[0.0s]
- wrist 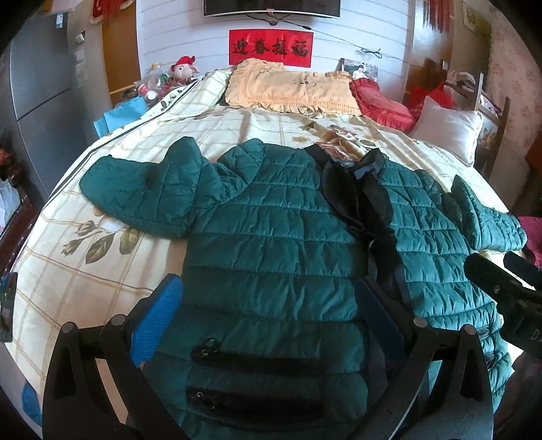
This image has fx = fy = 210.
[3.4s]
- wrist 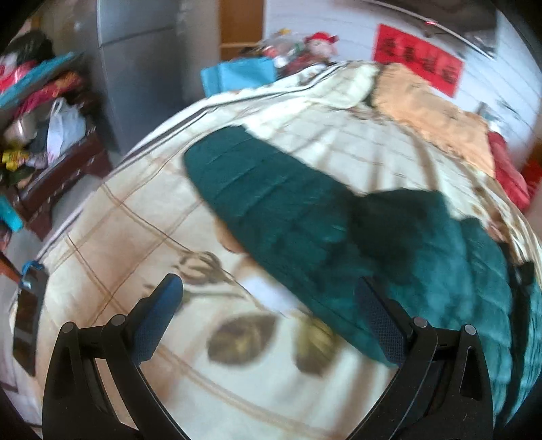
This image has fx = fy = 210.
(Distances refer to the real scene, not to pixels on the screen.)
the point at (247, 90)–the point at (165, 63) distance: 1017mm
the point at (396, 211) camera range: 173mm
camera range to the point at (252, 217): 211mm
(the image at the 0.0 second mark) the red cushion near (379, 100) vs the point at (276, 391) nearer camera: the point at (276, 391)
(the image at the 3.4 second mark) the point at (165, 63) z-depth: 918mm
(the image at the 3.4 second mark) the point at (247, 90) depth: 449mm
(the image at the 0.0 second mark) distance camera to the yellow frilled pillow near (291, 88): 845mm
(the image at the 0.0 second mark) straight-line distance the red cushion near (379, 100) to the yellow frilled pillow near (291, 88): 463mm
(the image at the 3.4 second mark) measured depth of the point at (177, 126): 344mm
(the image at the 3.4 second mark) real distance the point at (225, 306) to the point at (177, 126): 337mm
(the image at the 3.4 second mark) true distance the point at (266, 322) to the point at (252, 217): 103mm
